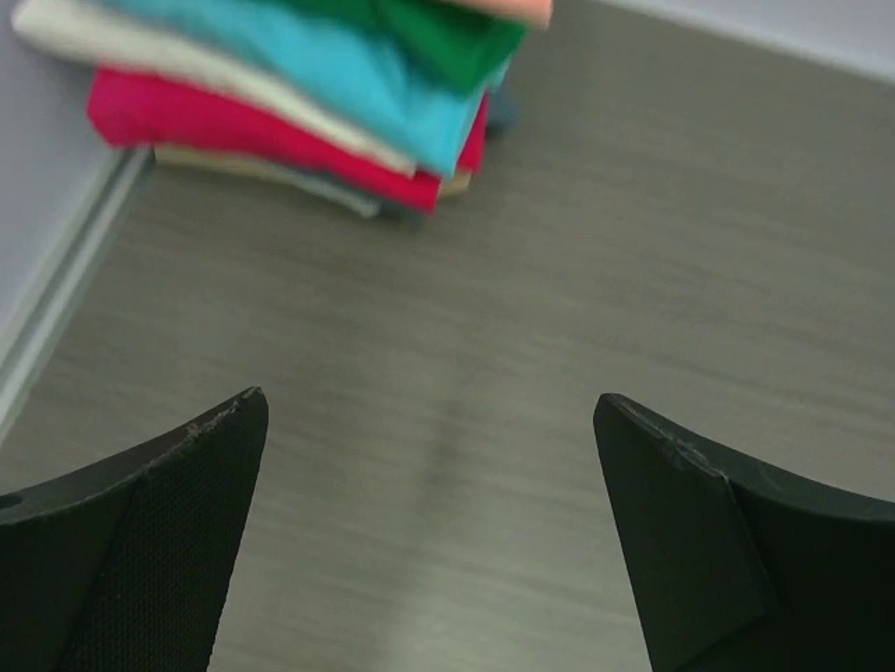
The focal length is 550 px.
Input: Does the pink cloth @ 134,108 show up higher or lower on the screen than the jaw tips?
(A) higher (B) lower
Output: (A) higher
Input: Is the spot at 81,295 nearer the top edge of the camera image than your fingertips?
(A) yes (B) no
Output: (A) yes
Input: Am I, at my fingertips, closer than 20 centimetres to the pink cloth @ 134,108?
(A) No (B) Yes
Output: (A) No
